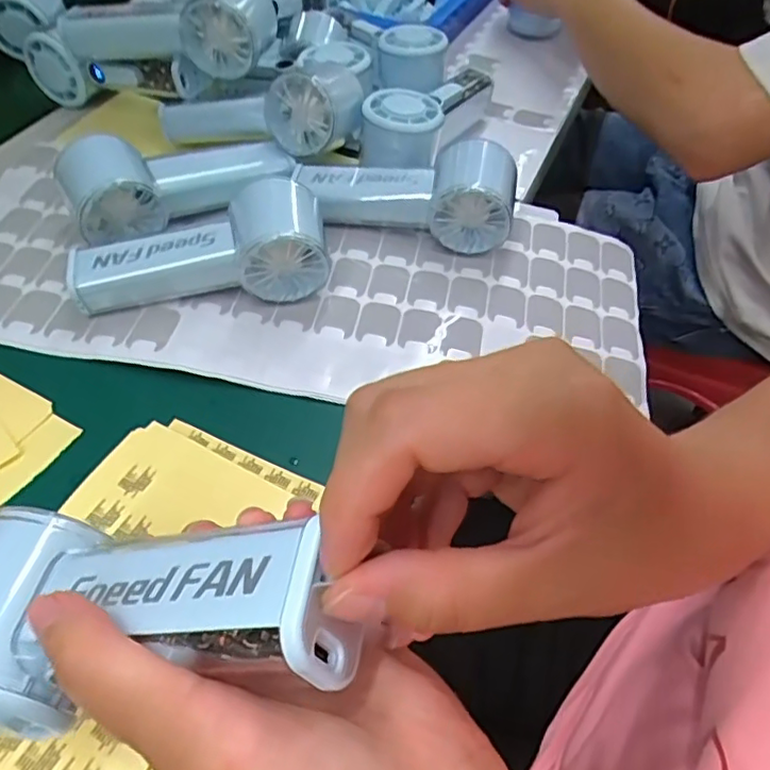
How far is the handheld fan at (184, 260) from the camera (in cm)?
38.4
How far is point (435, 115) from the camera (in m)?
0.473
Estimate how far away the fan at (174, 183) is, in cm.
42.6
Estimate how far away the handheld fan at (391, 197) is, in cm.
43.1
